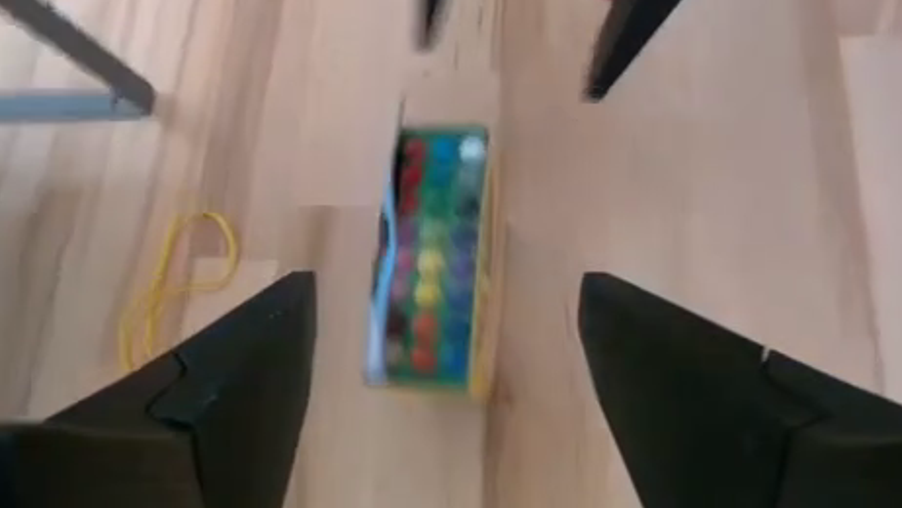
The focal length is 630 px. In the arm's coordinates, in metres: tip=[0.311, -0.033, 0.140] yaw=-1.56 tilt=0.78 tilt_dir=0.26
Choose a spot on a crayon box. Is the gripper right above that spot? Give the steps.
Crayon box: at (430, 260)
Where the gripper would land: (517, 394)
Gap right in the image ~ -0.014 m
Gap up in the image ~ 0.024 m
Image right, in the arm's axes = (cos(yaw), sin(yaw)) = (cos(-1.56), sin(-1.56)) = (0.011, -1.000)
Image up, in the arm's axes = (-sin(yaw), cos(yaw)) = (1.000, 0.011)
Move = gap right * image right + gap up * image up = -0.014 * (0.011, -1.000) + 0.024 * (1.000, 0.011) = (0.024, 0.014) m
New position = tip + move = (0.311, -0.033) + (0.024, 0.014) = (0.335, -0.019) m
Length of the move = sqrt(0.024**2 + 0.014**2) = 0.028 m
Lined up (within 0.02 m)? 0.028 >= 0.02, so no
